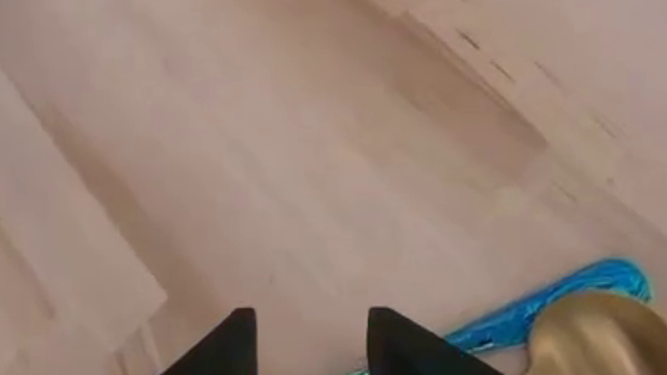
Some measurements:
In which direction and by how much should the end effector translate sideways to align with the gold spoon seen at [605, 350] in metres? I need to move sideways to line up with the gold spoon seen at [605, 350], and the move is 0.092 m right.
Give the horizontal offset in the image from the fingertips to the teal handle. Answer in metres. The off-center distance of the teal handle from the gripper centerline is 0.064 m right.
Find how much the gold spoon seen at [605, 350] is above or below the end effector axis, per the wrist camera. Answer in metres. According to the wrist camera, the gold spoon seen at [605, 350] sits relative to the claw's center line at 0.037 m down.
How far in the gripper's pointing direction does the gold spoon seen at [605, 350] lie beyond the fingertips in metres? Projected onto the approach axis, the distance from the fingertips to the gold spoon seen at [605, 350] comes to 0.050 m.
